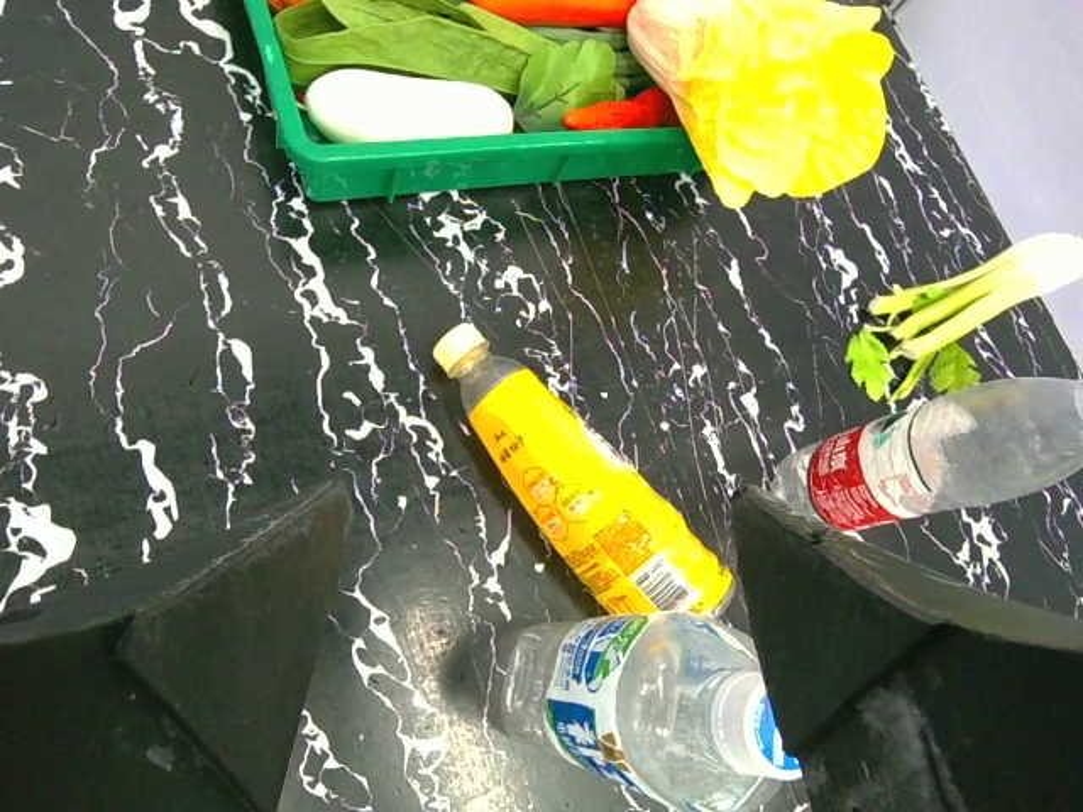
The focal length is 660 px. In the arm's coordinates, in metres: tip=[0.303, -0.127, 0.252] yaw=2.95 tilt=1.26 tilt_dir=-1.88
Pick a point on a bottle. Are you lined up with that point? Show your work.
Bottle: pixel (987, 444)
Spot straight below the gripper: (382, 597)
Offset right in the image: about 0.278 m
Offset up in the image: about 0.074 m
Image right, in the arm's axes = (cos(yaw), sin(yaw)) = (cos(2.95), sin(2.95)) = (-0.982, 0.190)
Image up, in the arm's axes = (-sin(yaw), cos(yaw)) = (-0.190, -0.982)
Move = offset right * image right + offset up * image up = 0.278 * (-0.982, 0.190) + 0.074 * (-0.190, -0.982) = (-0.287, -0.020) m
New position = tip + move = (0.303, -0.127) + (-0.287, -0.020) = (0.016, -0.147) m
Distance to move = sqrt((-0.287)^2 + (-0.020)^2) = 0.288 m
Lined up (within 0.02 m)? 0.288 >= 0.02, so no
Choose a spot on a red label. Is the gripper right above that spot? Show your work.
Red label: pixel (843, 499)
Spot straight below the gripper: (382, 597)
Offset right in the image: about 0.266 m
Offset up in the image: about 0.065 m
Image right, in the arm's axes = (cos(yaw), sin(yaw)) = (cos(2.95), sin(2.95)) = (-0.982, 0.190)
Image up, in the arm's axes = (-sin(yaw), cos(yaw)) = (-0.190, -0.982)
Move = offset right * image right + offset up * image up = 0.266 * (-0.982, 0.190) + 0.065 * (-0.190, -0.982) = (-0.274, -0.013) m
New position = tip + move = (0.303, -0.127) + (-0.274, -0.013) = (0.029, -0.140) m
Distance to move = sqrt((-0.274)^2 + (-0.013)^2) = 0.274 m
Lined up (within 0.02 m)? 0.274 >= 0.02, so no
